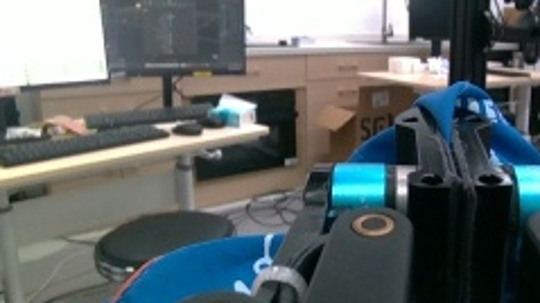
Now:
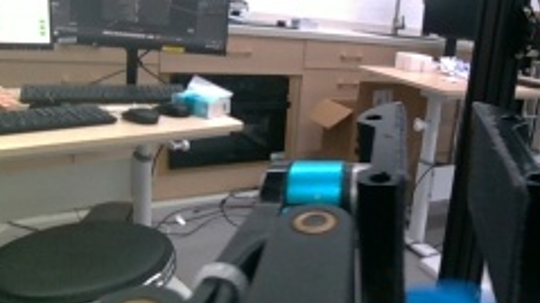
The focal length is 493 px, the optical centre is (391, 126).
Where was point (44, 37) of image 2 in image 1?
[102, 73]
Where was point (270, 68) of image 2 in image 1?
[278, 83]
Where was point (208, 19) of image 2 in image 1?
[229, 45]
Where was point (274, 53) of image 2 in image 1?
[280, 69]
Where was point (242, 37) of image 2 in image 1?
[252, 58]
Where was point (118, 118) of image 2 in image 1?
[170, 133]
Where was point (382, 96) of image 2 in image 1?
[380, 97]
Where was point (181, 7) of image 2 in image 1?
[206, 38]
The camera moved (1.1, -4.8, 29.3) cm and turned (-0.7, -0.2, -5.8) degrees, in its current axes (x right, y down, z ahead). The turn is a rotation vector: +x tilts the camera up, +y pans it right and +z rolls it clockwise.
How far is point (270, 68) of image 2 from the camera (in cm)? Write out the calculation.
Same point in image 1: (278, 83)
Lens distortion: small
With the camera's turn undone = (278, 83) rotated by (0.7, 0.2, 5.8) degrees = (285, 66)
Disparity in x = 285 - 270 = 15 px
Pixels from centre = 285 - 391 = -106 px
Depth = (focal length * move right - pixels from centre * move ahead) / disparity = (493 * 1.1 - (-106) * 29.3) / 15 = (542.3 - (-3105.8)) / 15 = 3648.1 / 15 = 243.2 cm
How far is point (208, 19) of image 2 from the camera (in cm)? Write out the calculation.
Same point in image 1: (229, 45)
Lens distortion: small
With the camera's turn undone = (229, 45) rotated by (0.7, 0.2, 5.8) degrees = (240, 23)
Disparity in x = 240 - 208 = 32 px
Pixels from centre = 240 - 391 = -151 px
Depth = (focal length * move right - pixels from centre * move ahead) / disparity = (493 * 1.1 - (-151) * 29.3) / 32 = (542.3 - (-4424.3)) / 32 = 4966.6 / 32 = 155.2 cm
